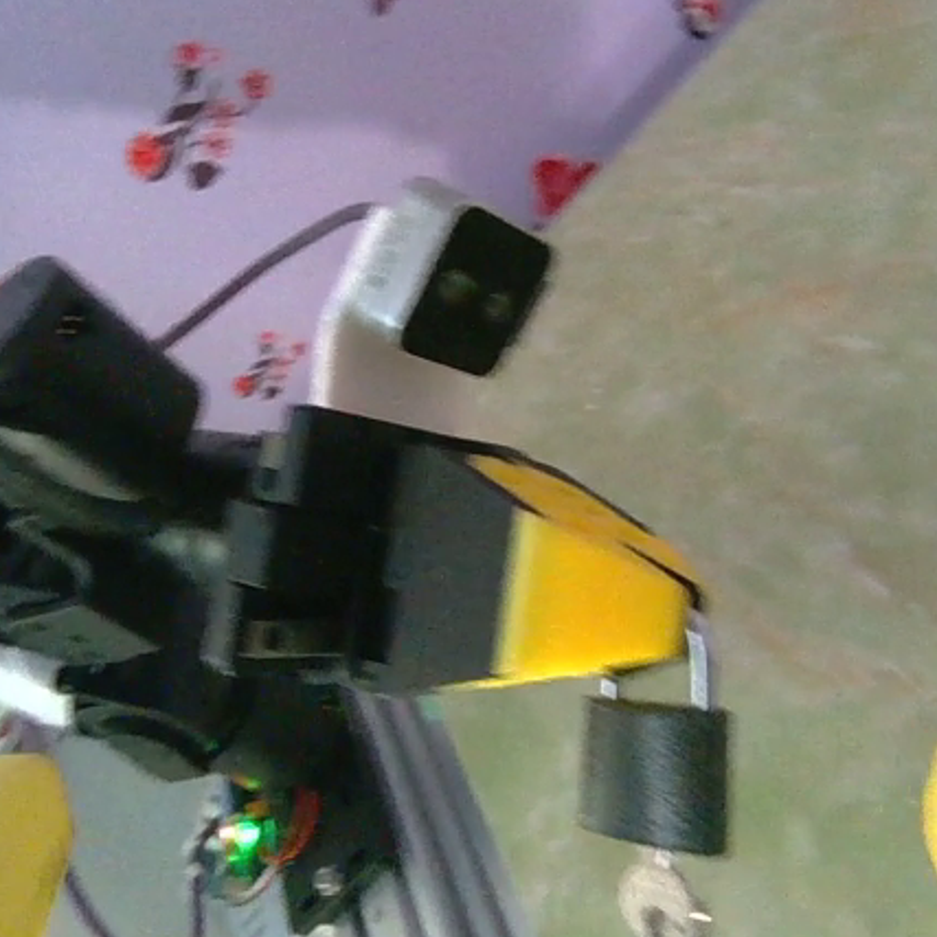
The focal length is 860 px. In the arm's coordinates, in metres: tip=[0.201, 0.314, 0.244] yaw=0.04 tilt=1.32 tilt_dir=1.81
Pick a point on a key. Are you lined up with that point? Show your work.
Key: at (659, 900)
Spot straight below the gripper: below the image
Offset right in the image ≈ -0.034 m
Offset up in the image ≈ 0.020 m
Image right, in the arm's axes = (cos(yaw), sin(yaw)) = (cos(0.04), sin(0.04)) = (0.999, 0.040)
Image up, in the arm's axes = (-sin(yaw), cos(yaw)) = (-0.040, 0.999)
Move = offset right × image right + offset up × image up = -0.034 × (0.999, 0.040) + 0.020 × (-0.040, 0.999) = (-0.035, 0.019) m
Goal = tip + move = (0.201, 0.314) + (-0.035, 0.019) = (0.166, 0.333) m
Length of the move = √((-0.035)² + 0.019²) = 0.040 m
Lined up (within 0.02 m)? 0.040 ≥ 0.02, so no
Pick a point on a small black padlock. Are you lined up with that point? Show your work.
Small black padlock: at (655, 771)
Spot straight below the gripper: below the image
Offset right in the image ≈ -0.022 m
Offset up in the image ≈ 0.039 m
Image right, in the arm's axes = (cos(yaw), sin(yaw)) = (cos(0.04), sin(0.04)) = (0.999, 0.040)
Image up, in the arm's axes = (-sin(yaw), cos(yaw)) = (-0.040, 0.999)
Move = offset right × image right + offset up × image up = -0.022 × (0.999, 0.040) + 0.039 × (-0.040, 0.999) = (-0.024, 0.038) m
Goal = tip + move = (0.201, 0.314) + (-0.024, 0.038) = (0.177, 0.352) m
Length of the move = √((-0.024)² + 0.038²) = 0.045 m
Lined up (within 0.02 m)? 0.045 ≥ 0.02, so no
